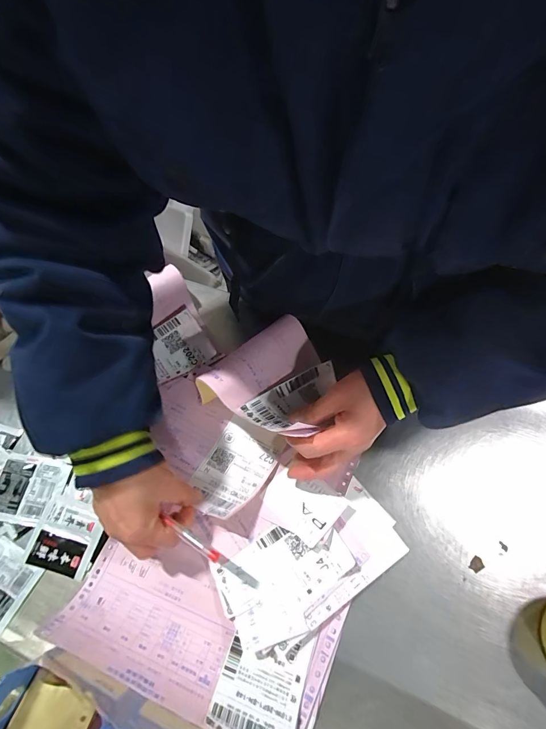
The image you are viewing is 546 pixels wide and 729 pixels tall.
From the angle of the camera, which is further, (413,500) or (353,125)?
(413,500)

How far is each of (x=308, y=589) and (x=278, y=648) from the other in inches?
2.24

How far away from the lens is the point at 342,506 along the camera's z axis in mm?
361

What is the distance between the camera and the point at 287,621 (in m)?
0.32

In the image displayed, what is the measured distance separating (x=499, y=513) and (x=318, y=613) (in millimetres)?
231

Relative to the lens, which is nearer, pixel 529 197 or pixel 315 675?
pixel 529 197

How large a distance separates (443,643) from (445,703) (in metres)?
0.05

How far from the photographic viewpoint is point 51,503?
384 millimetres

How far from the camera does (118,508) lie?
0.28m

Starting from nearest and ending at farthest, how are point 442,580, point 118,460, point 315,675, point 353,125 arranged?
point 353,125 → point 118,460 → point 315,675 → point 442,580

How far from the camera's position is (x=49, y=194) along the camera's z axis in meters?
0.24

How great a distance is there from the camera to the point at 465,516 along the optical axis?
0.38 metres

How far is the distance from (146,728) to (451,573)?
30.7 cm

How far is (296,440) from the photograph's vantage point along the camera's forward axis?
1.083 ft

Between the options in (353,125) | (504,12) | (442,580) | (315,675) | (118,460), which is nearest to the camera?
(504,12)

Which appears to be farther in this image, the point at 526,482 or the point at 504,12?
the point at 526,482

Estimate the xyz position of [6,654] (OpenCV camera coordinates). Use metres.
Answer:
(-0.259, 0.283, 0.318)

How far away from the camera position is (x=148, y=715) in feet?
0.81

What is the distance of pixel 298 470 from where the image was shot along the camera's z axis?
0.36 meters

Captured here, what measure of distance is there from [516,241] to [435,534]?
1.061 ft

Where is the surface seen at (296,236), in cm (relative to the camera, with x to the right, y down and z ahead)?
(1.5, -7.8, 22.4)

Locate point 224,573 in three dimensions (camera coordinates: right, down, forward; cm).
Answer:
(-4.9, 21.6, 34.3)

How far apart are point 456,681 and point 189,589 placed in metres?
0.27
